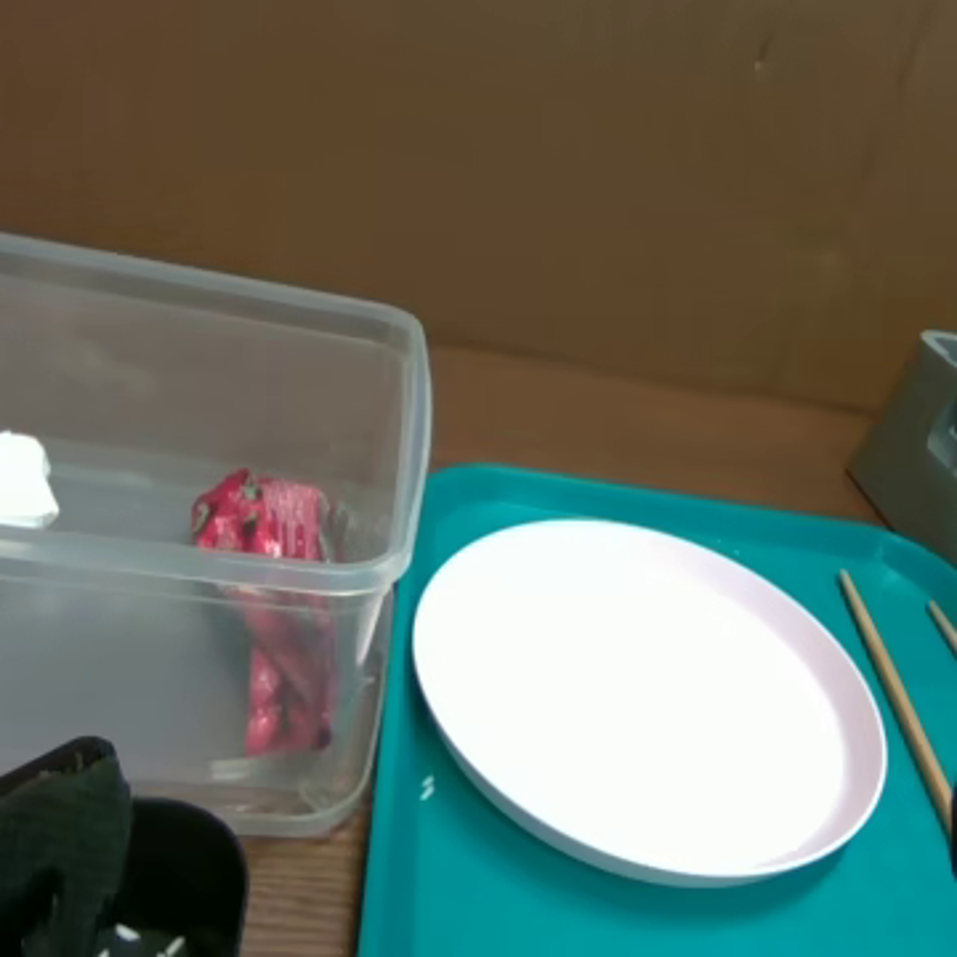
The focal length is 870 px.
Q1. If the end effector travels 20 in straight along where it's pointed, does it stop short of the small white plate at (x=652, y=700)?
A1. No

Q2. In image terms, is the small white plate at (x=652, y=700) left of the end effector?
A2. No

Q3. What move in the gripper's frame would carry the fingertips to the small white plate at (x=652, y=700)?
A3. Right by 1.7 in / down by 6.2 in / forward by 7.8 in

